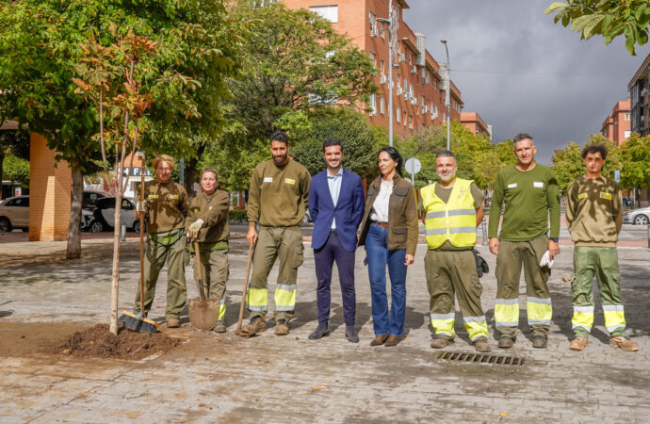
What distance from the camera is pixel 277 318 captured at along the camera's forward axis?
6.93 metres

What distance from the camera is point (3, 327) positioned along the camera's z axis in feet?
23.4

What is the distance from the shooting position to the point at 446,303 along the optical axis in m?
6.35

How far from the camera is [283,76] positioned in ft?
84.2

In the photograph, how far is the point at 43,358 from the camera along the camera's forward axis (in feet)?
18.7

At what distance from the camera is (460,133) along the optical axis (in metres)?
65.2

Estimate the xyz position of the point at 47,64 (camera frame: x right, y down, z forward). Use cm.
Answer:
(-479, -255, 1130)

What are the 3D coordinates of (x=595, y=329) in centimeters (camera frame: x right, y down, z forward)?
(295, 128, 713)

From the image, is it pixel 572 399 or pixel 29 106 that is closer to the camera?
pixel 572 399

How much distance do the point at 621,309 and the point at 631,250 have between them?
13.7 metres

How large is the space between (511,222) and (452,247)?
26.2 inches

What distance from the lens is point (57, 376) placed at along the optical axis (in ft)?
16.9

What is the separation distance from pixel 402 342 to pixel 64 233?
1843 cm

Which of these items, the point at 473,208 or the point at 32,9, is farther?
the point at 32,9

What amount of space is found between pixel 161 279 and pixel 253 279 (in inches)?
212

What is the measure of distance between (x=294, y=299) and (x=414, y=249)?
1.48 m

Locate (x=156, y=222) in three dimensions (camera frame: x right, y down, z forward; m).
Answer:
(-1.85, 0.12, 7.19)

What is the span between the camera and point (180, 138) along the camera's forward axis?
13188 millimetres

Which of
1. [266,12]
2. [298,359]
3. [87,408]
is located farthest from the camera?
[266,12]

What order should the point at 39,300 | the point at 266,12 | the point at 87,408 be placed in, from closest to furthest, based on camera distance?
the point at 87,408
the point at 39,300
the point at 266,12

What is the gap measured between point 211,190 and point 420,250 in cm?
1285

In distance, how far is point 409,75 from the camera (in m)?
57.0

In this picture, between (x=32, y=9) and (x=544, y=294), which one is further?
(x=32, y=9)
